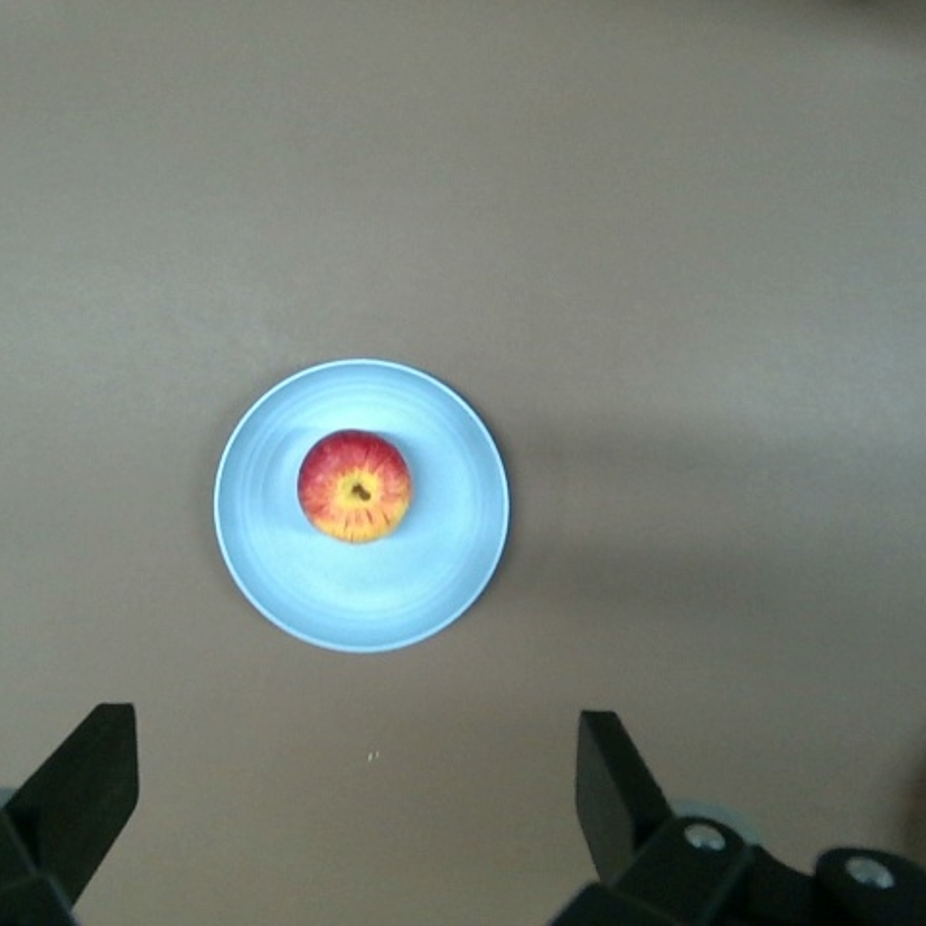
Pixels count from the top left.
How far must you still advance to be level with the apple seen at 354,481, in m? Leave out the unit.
0.304
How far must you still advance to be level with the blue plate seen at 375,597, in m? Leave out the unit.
0.363
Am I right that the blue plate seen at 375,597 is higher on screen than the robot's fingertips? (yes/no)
Yes.
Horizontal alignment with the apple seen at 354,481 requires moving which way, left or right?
left
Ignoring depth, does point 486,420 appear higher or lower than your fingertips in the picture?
Higher.
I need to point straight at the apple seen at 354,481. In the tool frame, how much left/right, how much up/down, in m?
0.022 left / 0.030 up
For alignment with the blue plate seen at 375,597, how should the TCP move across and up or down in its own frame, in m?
0.012 left / 0.059 down
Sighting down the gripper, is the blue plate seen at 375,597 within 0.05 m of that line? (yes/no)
No.
